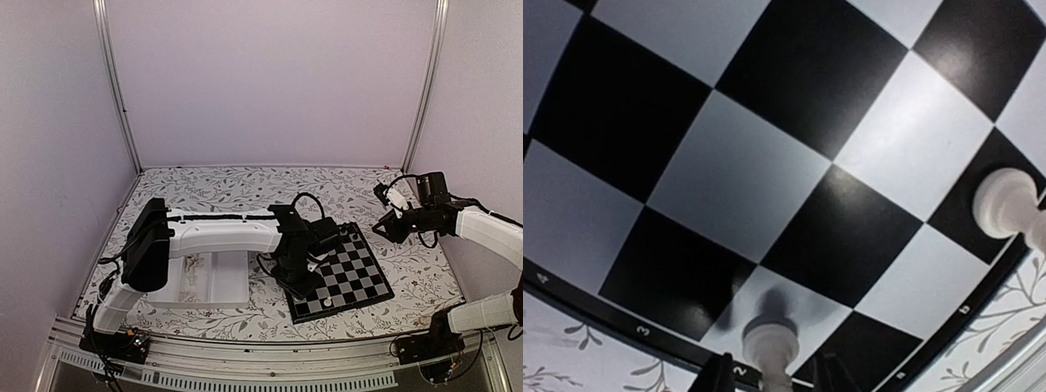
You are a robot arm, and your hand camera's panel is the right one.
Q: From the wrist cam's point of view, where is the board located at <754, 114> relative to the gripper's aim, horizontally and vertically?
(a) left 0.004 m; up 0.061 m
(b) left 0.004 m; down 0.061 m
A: a
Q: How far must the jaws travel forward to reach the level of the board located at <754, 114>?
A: 0.020 m.
